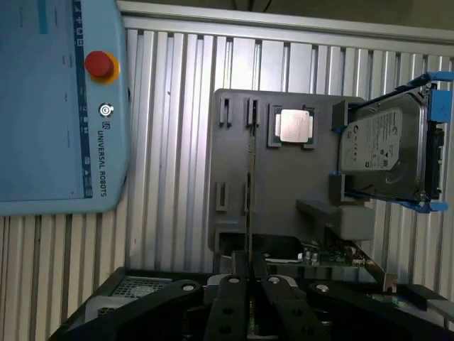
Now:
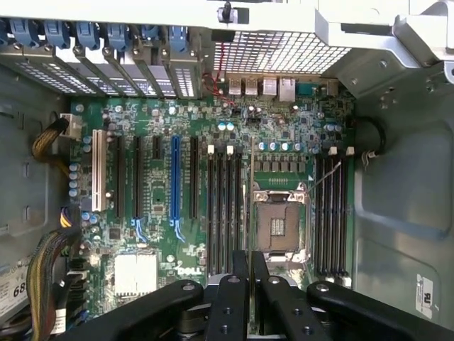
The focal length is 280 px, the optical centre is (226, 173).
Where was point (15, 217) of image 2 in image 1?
out of view
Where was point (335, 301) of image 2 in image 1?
on the gripper
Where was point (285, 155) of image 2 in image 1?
out of view
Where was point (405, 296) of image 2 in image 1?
out of view
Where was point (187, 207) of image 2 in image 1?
out of view
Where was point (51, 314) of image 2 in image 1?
out of view
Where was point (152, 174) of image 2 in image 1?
out of view
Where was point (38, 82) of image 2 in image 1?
hidden
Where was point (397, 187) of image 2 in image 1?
out of view
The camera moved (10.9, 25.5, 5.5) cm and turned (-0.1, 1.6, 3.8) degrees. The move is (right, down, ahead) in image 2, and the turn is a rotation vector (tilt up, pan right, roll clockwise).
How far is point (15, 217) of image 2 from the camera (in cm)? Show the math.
Match in image 1: out of view, so can't triangulate
Depth ≈ 23.0 cm
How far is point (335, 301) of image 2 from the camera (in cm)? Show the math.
Match in image 1: it moves with the camera, so can't triangulate
Depth ≈ 9.3 cm
